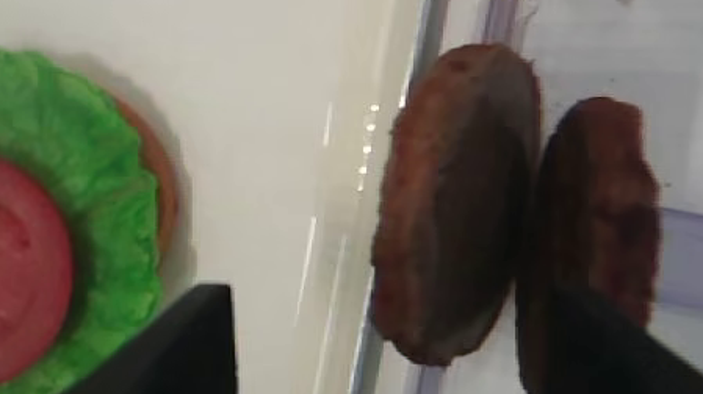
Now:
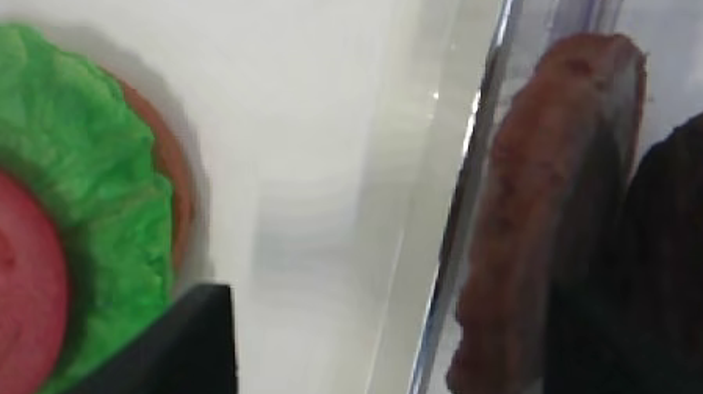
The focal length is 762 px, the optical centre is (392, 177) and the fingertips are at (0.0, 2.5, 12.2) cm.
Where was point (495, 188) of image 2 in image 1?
[393, 156]
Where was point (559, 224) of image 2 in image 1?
[443, 183]
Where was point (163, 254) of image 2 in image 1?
[150, 235]
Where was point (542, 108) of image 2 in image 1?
[427, 96]
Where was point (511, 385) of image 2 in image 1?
[412, 310]
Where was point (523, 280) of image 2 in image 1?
[415, 224]
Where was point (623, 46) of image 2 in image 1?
[501, 52]
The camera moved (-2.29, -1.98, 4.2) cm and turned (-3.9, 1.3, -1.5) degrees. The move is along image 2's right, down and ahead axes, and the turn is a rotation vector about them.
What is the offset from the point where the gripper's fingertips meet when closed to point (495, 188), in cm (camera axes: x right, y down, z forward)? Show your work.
In image 1: (393, 156)
Lens distortion: small
With the camera's turn undone = (393, 156) rotated by (3.9, -1.3, 1.5) degrees = (377, 104)
Disparity in x = 377 - 495 = -118 px
Pixels from centre = 377 - 392 = -15 px
Depth = (focal length * move right - pixels from centre * move ahead) / disparity = (762 * (-2.29) - (-15) * 4.2) / (-118) = (-1744.98 - (-63)) / (-118) = -1681.98 / (-118) = 14.3 cm
Right of the camera = (x - centre x) * depth / focal length = (495 - 392) * 14.3 / 762 = 1.9 cm
Down from the camera = (y - centre y) * depth / focal length = (188 - 177) * 14.3 / 762 = 0.2 cm
Offset = (right, down, depth) - fingertips = (1.9, 0.2, 14.3) - (0.0, 2.5, 12.2) = (1.9, -2.3, 2.1) cm
Between the fingers? no
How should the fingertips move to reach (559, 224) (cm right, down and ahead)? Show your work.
In image 1: (443, 183)
Lens distortion: small
With the camera's turn undone = (443, 183) rotated by (3.9, -1.3, 1.5) degrees = (426, 132)
Disparity in x = 426 - 559 = -133 px
Pixels from centre = 426 - 392 = 34 px
Depth = (focal length * move right - pixels from centre * move ahead) / disparity = (762 * (-2.29) - 34 * 4.2) / (-133) = (-1744.98 - 142.8) / (-133) = -1887.78 / (-133) = 14.2 cm
Right of the camera = (x - centre x) * depth / focal length = (559 - 392) * 14.2 / 762 = 3.1 cm
Down from the camera = (y - centre y) * depth / focal length = (224 - 177) * 14.2 / 762 = 0.9 cm
Offset = (right, down, depth) - fingertips = (3.1, 0.9, 14.2) - (0.0, 2.5, 12.2) = (3.1, -1.6, 2.0) cm
Between the fingers? no
